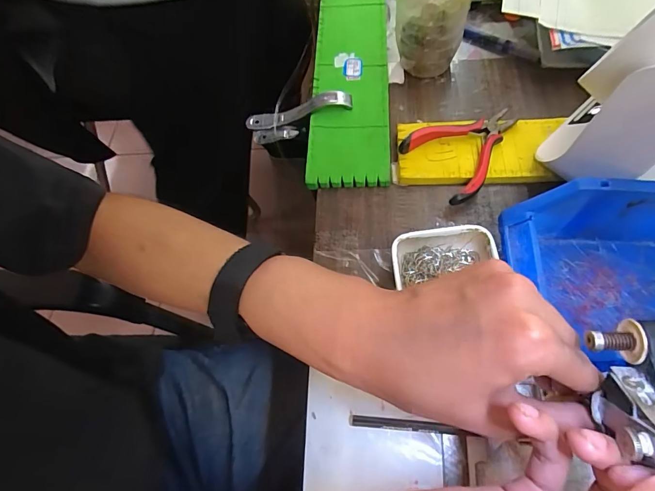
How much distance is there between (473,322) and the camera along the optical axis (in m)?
0.163

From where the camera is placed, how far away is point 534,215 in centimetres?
27.9

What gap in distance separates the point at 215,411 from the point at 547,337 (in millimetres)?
373

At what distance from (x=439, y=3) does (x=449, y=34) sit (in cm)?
3.9

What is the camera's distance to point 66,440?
28.7cm

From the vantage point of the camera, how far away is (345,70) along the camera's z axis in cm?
42.9

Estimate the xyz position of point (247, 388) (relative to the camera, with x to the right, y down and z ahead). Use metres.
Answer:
(-0.085, 0.156, 0.421)

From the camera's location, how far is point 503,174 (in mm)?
342

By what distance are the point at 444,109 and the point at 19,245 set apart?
38.3 cm

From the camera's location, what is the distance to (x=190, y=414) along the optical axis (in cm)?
41.5

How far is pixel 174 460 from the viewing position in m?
0.388

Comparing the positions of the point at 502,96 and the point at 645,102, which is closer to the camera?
the point at 645,102

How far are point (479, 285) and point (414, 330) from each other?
0.038 meters

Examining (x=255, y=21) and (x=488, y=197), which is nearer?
(x=488, y=197)

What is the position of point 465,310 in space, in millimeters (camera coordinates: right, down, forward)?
(63, 30, 169)

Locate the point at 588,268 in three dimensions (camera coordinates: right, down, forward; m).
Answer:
(0.219, 0.019, 0.301)

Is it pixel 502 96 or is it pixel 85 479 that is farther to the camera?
pixel 502 96

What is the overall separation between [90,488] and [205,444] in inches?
4.72

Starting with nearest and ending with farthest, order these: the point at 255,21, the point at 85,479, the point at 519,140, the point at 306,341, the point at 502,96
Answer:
1. the point at 306,341
2. the point at 85,479
3. the point at 519,140
4. the point at 502,96
5. the point at 255,21

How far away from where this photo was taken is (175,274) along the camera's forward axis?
257 mm

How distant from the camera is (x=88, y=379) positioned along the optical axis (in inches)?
12.04

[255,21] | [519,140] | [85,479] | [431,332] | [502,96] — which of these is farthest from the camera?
[255,21]

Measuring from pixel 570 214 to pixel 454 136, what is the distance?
0.435 ft
